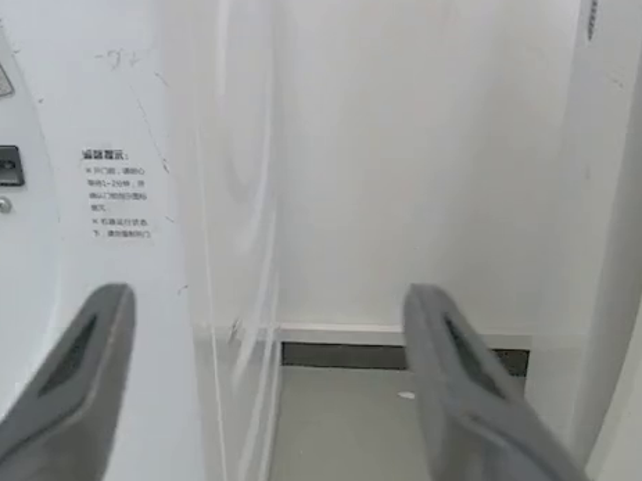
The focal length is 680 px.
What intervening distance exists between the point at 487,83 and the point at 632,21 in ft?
1.088

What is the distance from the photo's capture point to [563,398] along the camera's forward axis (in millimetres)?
650

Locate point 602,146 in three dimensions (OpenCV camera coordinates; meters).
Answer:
(0.217, -0.073, 0.556)

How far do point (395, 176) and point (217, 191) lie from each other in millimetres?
477

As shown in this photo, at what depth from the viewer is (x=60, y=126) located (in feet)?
1.026

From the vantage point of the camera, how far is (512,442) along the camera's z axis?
83 mm

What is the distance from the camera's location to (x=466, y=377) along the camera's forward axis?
0.093 m

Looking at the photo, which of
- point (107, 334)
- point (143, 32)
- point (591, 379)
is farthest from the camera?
point (591, 379)

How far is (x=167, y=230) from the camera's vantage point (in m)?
0.333

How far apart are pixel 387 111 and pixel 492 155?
0.139 m

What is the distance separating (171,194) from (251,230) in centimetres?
29.0

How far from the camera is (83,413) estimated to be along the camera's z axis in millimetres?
81

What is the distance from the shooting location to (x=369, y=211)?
89.8 centimetres

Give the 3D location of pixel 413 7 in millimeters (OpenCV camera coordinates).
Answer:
(102, -262, 792)

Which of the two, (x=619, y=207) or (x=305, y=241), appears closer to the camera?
(x=619, y=207)

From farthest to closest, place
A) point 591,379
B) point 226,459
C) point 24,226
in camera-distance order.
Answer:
point 591,379, point 226,459, point 24,226

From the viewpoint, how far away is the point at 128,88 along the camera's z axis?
30.4cm

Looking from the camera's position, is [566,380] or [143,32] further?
[566,380]

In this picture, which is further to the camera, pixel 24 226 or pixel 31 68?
pixel 24 226

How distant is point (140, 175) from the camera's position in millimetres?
322

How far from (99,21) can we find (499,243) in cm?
69.6

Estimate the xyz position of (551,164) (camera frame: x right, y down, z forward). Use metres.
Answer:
(0.274, -0.091, 0.854)

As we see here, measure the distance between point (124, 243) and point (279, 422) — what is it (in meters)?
0.603
